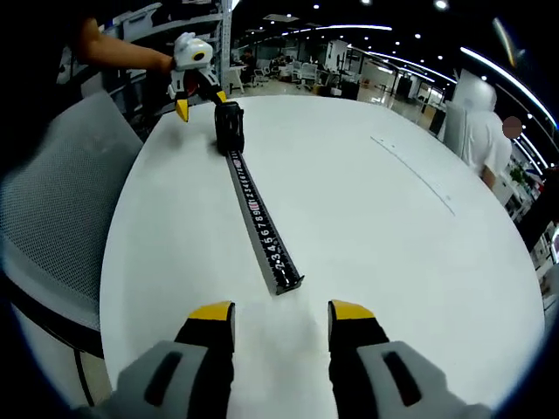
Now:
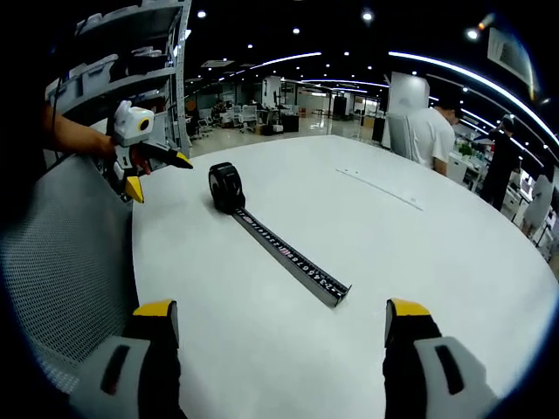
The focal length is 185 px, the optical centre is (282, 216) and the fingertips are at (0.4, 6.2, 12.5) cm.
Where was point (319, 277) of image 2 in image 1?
[274, 249]
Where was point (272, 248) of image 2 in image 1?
[244, 199]
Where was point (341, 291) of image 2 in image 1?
[290, 277]
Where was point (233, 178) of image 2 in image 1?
[232, 117]
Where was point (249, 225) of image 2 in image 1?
[235, 170]
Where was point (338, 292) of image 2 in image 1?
[287, 277]
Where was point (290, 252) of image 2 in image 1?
[259, 209]
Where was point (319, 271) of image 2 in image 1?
[278, 242]
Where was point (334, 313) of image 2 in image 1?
[274, 301]
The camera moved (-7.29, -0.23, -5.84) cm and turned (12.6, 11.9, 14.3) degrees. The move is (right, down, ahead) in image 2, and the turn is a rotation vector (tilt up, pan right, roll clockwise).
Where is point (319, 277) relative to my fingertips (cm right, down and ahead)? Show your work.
Match in image 1: (274, 249)
Lens distortion: small
With the camera's turn undone = (274, 249) rotated by (-12.6, -11.9, -14.3) degrees = (248, 301)
Disparity in x = 248 − 319 = -71 px
Pixels from centre = 248 − 282 = -34 px
Depth = (focal length × move right − pixels from centre × move ahead) / disparity = (185 × (-7.29) − (-34) × (-5.84)) / (-71) = (-1348.65 − 198.56) / (-71) = -1547.21 / (-71) = 21.8 cm
Right of the camera ≈ 4.5 cm
Down from the camera ≈ 7.6 cm
From the fingertips = (right, down, depth) − fingertips = (4.5, 7.6, 21.8) − (0.4, 6.2, 12.5) = (4.1, 1.4, 9.3) cm
Between the fingers? no
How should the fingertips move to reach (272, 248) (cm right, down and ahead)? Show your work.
Match in image 1: (244, 199)
Lens distortion: small
With the camera's turn undone = (244, 199) rotated by (-12.6, -11.9, -14.3) degrees = (203, 256)
Disparity in x = 203 − 272 = -69 px
Pixels from centre = 203 − 282 = -79 px
Depth = (focal length × move right − pixels from centre × move ahead) / disparity = (185 × (-7.29) − (-79) × (-5.84)) / (-69) = (-1348.65 − 461.36) / (-69) = -1810.01 / (-69) = 26.2 cm
Right of the camera = (x − centre x) × depth / focal length = (272 − 282) × 26.2 / 185 = -1.4 cm
Down from the camera = (y − centre y) × depth / focal length = (248 − 216) × 26.2 / 185 = 4.5 cm
From the fingertips = (right, down, depth) − fingertips = (-1.4, 4.5, 26.2) − (0.4, 6.2, 12.5) = (-1.8, -1.7, 13.7) cm
Between the fingers? no
